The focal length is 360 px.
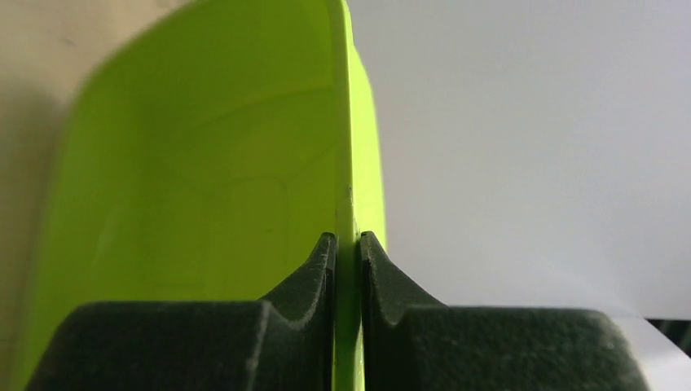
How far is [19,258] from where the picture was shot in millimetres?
252

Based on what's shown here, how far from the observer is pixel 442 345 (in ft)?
0.107

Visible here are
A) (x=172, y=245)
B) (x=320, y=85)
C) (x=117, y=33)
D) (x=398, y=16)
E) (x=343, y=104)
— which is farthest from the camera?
(x=398, y=16)

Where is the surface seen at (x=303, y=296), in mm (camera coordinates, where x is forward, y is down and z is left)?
(79, 21, 11)

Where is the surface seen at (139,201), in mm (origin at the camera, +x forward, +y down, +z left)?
(265, 0, 160)

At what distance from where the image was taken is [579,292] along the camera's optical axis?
0.826m

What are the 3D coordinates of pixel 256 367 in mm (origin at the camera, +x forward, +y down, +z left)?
(32, 15, 9)

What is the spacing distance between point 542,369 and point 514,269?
86.9cm

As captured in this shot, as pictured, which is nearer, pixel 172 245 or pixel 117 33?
pixel 172 245

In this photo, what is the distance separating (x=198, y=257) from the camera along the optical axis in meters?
0.237

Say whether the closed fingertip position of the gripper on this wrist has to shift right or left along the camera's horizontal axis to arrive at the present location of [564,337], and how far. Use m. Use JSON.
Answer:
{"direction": "right", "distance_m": 0.022}

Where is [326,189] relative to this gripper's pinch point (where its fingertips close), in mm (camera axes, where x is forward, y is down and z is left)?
(61, -22, 14)

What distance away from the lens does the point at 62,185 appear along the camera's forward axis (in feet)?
0.766

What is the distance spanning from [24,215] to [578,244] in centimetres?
89.0

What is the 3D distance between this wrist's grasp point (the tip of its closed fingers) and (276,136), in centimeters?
11.2

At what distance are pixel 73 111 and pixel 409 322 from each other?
29.8cm

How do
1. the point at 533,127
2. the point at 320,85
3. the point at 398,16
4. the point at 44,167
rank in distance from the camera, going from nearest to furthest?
1. the point at 320,85
2. the point at 44,167
3. the point at 398,16
4. the point at 533,127

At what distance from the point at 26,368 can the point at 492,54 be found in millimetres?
672

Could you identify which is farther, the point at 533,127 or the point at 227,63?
the point at 533,127

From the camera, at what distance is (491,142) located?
0.670 meters

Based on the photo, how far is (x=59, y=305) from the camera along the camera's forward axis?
0.733 ft

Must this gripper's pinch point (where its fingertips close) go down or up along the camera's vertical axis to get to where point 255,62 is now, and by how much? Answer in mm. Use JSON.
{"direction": "up", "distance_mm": 107}

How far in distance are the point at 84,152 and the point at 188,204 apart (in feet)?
0.262

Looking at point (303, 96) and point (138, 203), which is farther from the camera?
point (138, 203)

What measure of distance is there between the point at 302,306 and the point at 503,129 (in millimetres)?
668

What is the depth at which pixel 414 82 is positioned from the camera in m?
0.633

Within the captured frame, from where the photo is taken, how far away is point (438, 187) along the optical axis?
2.393ft
